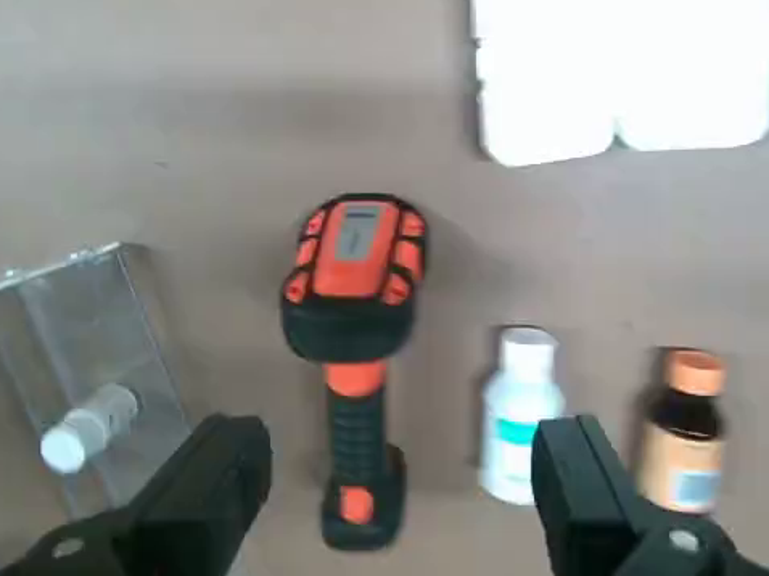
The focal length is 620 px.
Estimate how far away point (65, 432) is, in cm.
35.7
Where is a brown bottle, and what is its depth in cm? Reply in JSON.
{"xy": [682, 432], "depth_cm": 35.6}
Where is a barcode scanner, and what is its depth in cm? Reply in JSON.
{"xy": [349, 340], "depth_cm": 28.8}
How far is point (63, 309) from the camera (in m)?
0.40
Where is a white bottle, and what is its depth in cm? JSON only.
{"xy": [522, 414], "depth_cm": 35.3}
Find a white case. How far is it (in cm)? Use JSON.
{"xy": [625, 45], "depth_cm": 32.4}
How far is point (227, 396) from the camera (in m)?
0.41
